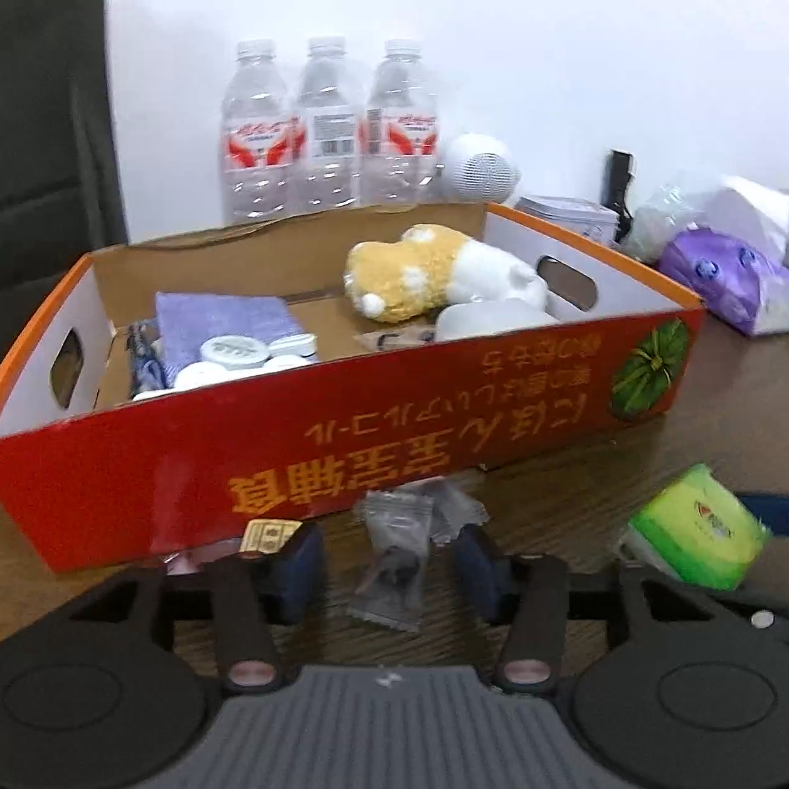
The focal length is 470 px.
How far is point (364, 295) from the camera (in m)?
0.291
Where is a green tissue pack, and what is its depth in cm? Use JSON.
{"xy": [695, 530], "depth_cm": 14.2}
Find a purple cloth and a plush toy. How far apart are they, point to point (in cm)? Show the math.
Purple cloth: at (187, 318), depth ≈ 28.3 cm
Plush toy: at (434, 267), depth ≈ 30.6 cm
Difference across the image ≈ 16.7 cm
Depth difference = 30.6 - 28.3 = 2.3 cm
Total distance = sqrt(difference across the image^2 + depth difference^2) = sqrt(16.7^2 + 2.3^2) = 16.9 cm
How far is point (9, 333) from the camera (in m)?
0.279
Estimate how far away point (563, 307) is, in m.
0.313
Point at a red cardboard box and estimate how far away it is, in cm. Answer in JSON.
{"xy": [100, 480], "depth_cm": 13.1}
